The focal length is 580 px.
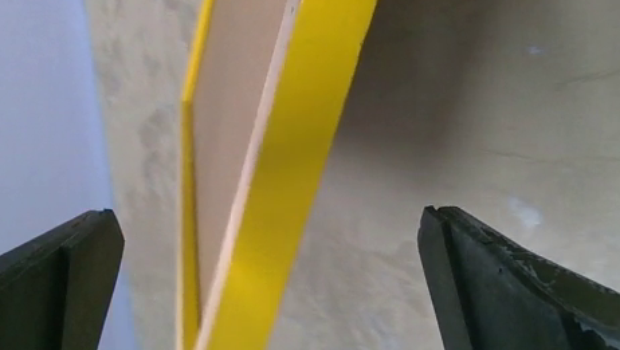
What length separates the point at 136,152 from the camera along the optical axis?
582mm

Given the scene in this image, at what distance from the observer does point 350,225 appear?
1.322 feet

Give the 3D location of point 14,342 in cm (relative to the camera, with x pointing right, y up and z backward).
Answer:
(-4.9, -2.8, -9.8)

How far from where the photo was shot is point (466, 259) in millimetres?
130

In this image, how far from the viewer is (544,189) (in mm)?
308

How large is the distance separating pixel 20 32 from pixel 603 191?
57.5 cm

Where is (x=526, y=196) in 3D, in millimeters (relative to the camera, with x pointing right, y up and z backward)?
(117, -11, -315)

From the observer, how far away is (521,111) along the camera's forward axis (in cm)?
31.0

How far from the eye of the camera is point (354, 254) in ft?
1.324

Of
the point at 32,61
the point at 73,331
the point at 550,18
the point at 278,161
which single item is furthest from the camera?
the point at 32,61

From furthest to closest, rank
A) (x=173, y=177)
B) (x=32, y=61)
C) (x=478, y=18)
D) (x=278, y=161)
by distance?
1. (x=32, y=61)
2. (x=173, y=177)
3. (x=478, y=18)
4. (x=278, y=161)

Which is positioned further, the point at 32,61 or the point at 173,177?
the point at 32,61

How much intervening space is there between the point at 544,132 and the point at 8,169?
51.3 cm

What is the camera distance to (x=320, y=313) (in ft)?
1.426

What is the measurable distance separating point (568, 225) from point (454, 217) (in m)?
0.189

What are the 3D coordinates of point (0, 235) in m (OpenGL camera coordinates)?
(-0.308, -0.059, -0.573)

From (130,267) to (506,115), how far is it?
0.443 metres

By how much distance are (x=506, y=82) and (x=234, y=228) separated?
20.1 cm

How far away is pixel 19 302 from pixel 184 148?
34.5 cm

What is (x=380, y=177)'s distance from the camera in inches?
14.96

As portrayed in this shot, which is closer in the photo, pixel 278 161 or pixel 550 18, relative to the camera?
pixel 278 161

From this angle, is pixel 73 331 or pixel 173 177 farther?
pixel 173 177

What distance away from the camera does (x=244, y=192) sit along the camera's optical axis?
17.1 cm
